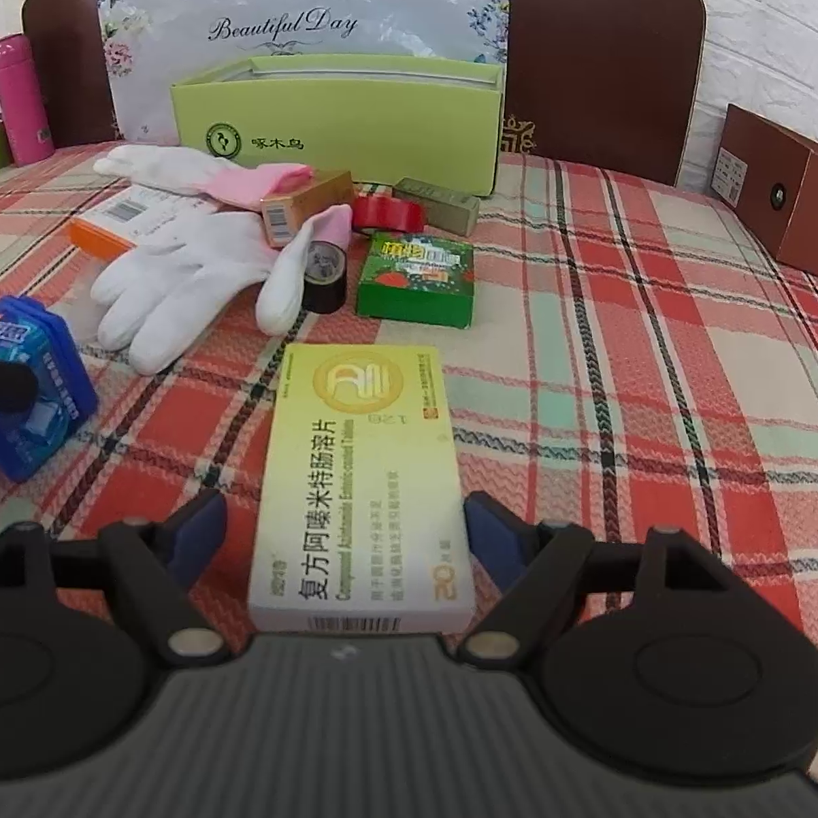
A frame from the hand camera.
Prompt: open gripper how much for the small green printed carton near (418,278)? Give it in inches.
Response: about 2 inches

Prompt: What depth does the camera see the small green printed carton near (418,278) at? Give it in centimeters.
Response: about 26 centimeters

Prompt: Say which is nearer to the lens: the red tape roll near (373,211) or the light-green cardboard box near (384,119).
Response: the red tape roll

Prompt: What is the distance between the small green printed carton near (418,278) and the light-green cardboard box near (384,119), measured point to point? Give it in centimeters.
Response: about 17 centimeters

